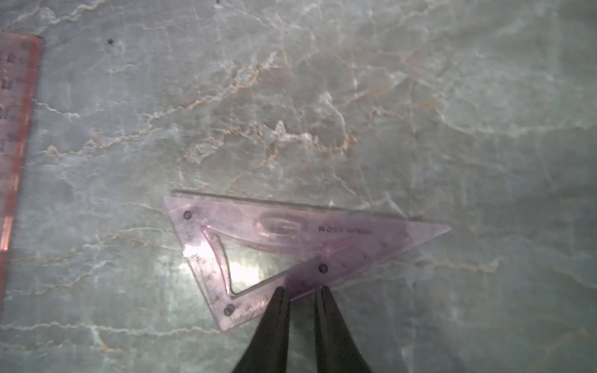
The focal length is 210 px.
need distance pixel (x=308, y=183) to pixel (x=471, y=87)
Give it in cm. Answer: approximately 8 centimeters
How far does the camera sit from pixel (x=230, y=100) (cm)? Answer: approximately 10 centimeters
How much is the distance from pixel (x=228, y=46) to pixel (x=137, y=178) (cm)? Answer: approximately 8 centimeters
Tell me the distance from the viewpoint to pixel (x=308, y=183). Give it in cm. Answer: approximately 10 centimeters
How far back from the lens is pixel (x=380, y=43) (cm)? Answer: approximately 10 centimeters
